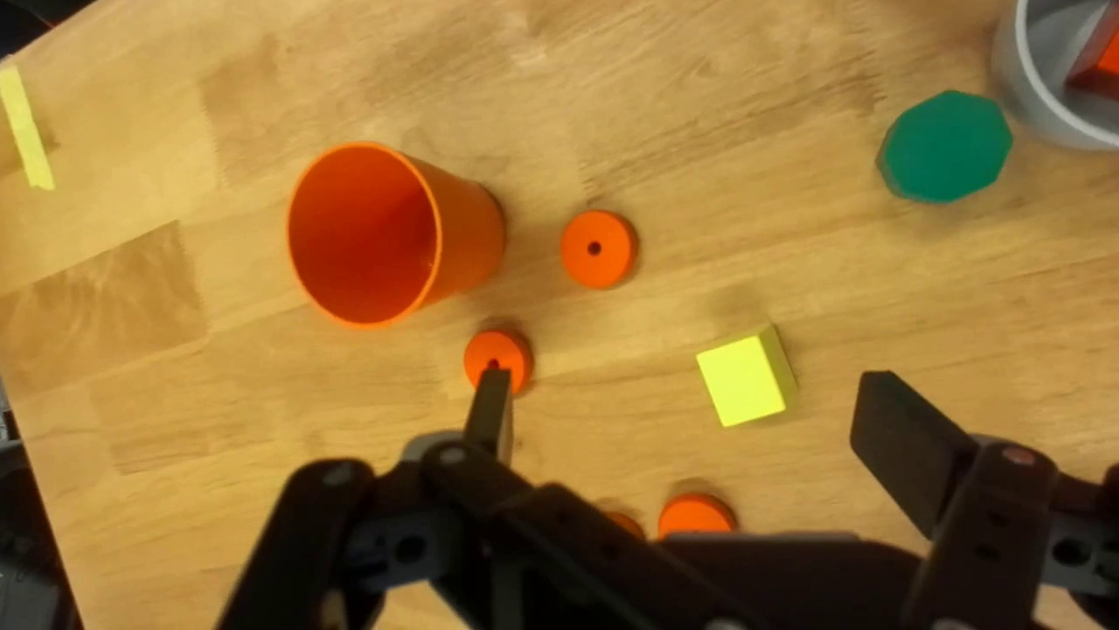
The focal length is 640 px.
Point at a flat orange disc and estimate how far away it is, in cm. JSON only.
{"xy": [604, 267], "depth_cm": 30.6}
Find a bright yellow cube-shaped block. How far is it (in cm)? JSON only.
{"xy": [742, 382], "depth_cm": 27.2}
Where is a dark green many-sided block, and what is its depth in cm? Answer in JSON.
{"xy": [945, 148], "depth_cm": 22.7}
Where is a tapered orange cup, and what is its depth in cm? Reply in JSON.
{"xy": [468, 233], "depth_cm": 27.8}
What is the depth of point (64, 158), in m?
0.437
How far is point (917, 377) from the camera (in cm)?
27.6
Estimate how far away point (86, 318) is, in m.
0.451
